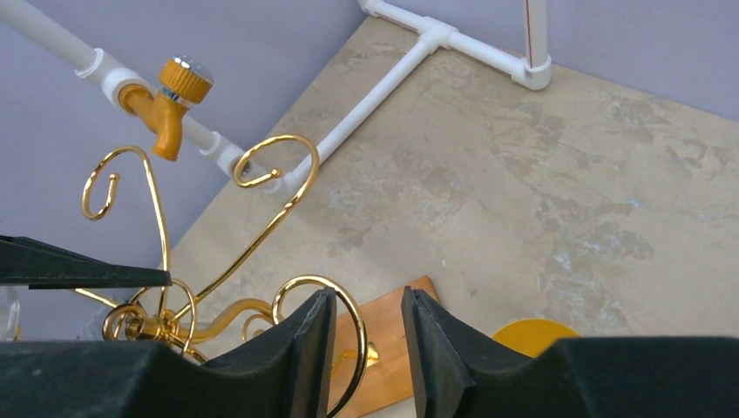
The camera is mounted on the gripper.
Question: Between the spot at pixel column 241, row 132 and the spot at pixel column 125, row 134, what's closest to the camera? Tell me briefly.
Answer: It looks like the spot at pixel column 125, row 134 is nearer.

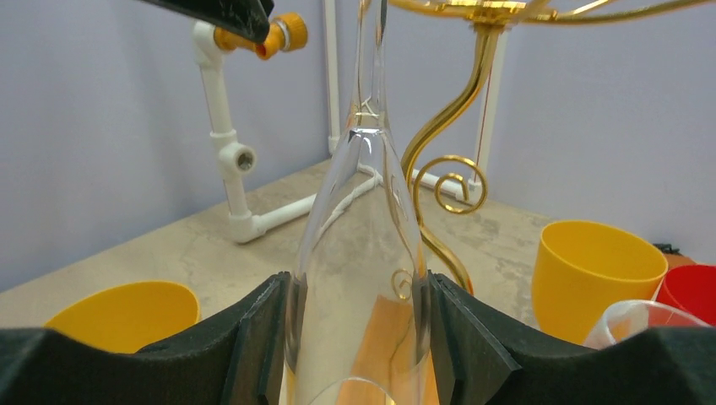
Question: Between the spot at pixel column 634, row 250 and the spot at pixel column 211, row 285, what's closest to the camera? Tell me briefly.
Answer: It looks like the spot at pixel column 634, row 250 is nearer.

